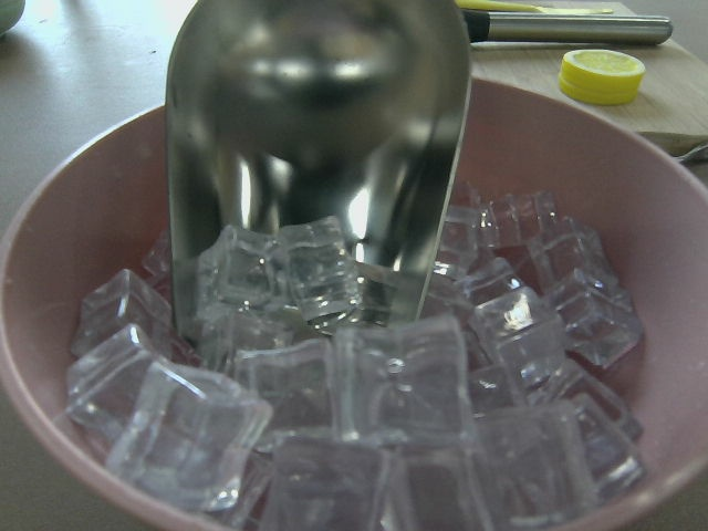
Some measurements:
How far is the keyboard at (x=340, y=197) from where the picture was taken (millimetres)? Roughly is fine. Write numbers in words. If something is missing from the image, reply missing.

missing

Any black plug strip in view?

No

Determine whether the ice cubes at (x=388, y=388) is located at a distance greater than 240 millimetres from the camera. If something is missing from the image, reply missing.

No

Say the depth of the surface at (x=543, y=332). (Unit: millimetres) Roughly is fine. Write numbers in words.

One hundred fifty-five millimetres

